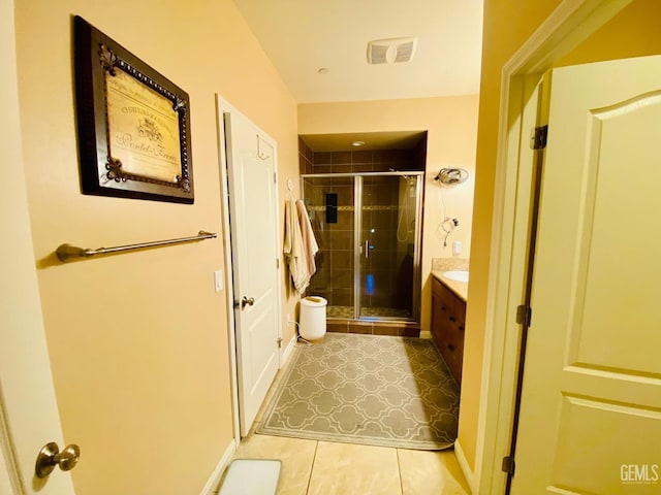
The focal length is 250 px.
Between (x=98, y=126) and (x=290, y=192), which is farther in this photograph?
(x=290, y=192)

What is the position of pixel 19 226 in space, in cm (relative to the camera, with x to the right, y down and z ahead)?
(-58, -4, 47)

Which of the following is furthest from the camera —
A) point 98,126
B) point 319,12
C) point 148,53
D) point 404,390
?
point 404,390

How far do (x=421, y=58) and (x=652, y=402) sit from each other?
247 cm

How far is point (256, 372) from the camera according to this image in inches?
73.5

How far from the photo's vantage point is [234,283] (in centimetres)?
156

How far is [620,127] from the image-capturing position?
36.0 inches

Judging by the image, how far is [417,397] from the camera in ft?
6.73

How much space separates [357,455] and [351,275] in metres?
2.38

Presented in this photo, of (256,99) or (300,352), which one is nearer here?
(256,99)

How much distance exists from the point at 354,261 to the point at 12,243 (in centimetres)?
305

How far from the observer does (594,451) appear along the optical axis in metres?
1.07

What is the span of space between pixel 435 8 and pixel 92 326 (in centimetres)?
234

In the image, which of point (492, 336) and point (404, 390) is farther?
point (404, 390)

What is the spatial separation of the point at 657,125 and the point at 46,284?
1954 mm

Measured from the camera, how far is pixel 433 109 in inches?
110

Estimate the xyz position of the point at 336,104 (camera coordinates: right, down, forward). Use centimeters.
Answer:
(7, -165, 291)

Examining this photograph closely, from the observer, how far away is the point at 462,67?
7.25ft

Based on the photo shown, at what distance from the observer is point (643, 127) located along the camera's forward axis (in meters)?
0.90

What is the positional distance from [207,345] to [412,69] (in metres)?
2.67

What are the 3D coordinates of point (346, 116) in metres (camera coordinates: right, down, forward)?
(0.19, -1.52, 2.91)

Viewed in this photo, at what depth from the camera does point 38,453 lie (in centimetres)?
50

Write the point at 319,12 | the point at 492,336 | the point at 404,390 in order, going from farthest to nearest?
the point at 404,390 > the point at 319,12 > the point at 492,336
